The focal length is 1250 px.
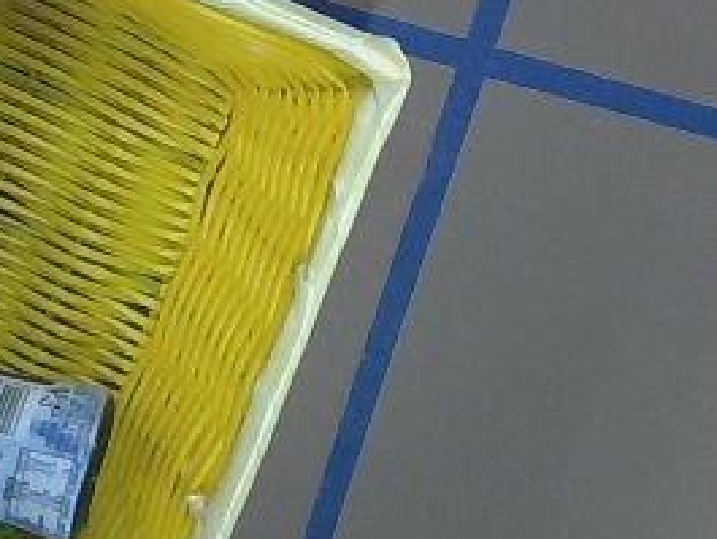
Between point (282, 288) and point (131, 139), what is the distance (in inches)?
3.16

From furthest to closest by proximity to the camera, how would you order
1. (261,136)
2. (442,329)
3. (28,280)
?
1. (442,329)
2. (28,280)
3. (261,136)

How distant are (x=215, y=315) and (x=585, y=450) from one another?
5.94 inches

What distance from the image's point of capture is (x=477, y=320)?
0.437 meters

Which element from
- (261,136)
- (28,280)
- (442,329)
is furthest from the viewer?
(442,329)

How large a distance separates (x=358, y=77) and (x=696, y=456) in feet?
0.680

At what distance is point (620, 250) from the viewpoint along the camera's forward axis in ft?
1.430

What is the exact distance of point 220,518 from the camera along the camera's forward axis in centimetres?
37.0

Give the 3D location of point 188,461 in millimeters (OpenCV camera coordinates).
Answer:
(-52, 58, 382)

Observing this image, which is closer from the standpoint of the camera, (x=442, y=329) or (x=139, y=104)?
(x=139, y=104)

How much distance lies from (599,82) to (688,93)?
0.099 feet

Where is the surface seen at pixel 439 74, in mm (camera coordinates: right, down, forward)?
(27, -64, 411)

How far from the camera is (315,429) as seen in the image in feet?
1.449

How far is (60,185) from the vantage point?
0.399 m

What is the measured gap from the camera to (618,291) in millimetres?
440

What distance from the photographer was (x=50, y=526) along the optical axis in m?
0.380

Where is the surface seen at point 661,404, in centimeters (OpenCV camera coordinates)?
(10.4, 4.6, 45.4)

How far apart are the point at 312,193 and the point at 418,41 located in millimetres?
84

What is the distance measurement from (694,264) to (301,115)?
0.160 metres

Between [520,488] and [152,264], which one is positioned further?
[520,488]

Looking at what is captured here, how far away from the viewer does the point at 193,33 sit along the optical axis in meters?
0.360

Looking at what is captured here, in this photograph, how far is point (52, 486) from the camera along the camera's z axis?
374mm
